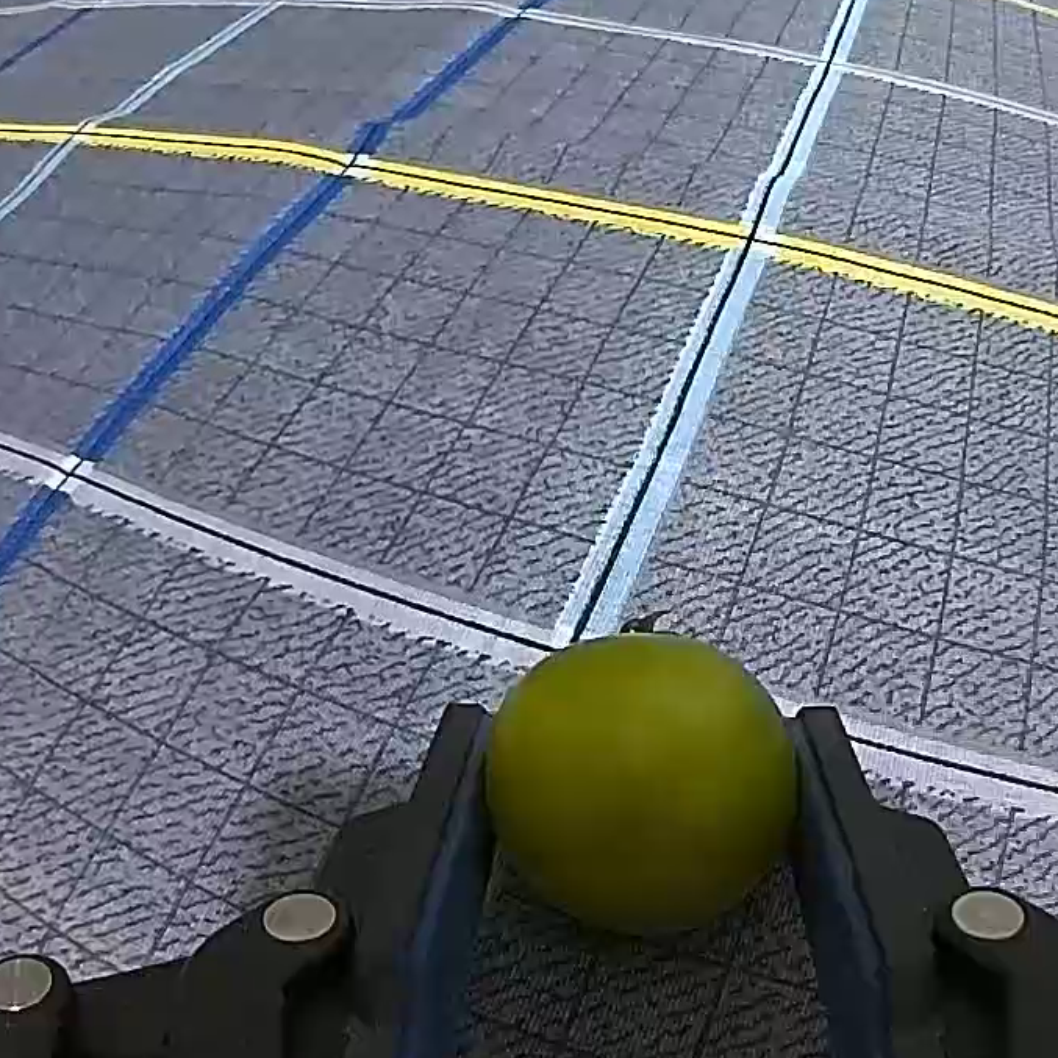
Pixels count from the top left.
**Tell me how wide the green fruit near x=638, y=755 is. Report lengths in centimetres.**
about 3.5 centimeters

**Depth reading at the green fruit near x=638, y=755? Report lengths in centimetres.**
about 9.8 centimeters

